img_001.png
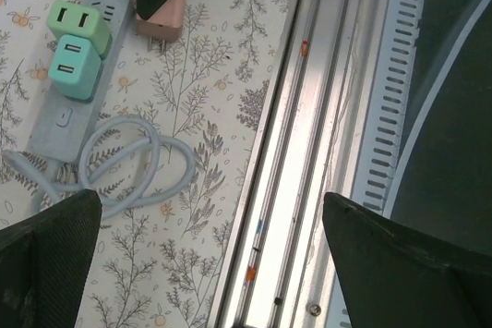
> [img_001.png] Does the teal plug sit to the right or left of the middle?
left
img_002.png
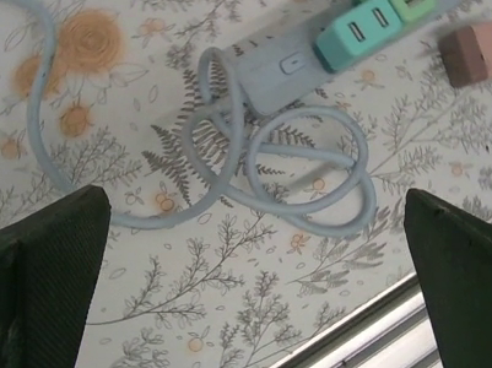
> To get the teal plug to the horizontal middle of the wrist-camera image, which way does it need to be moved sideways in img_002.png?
left
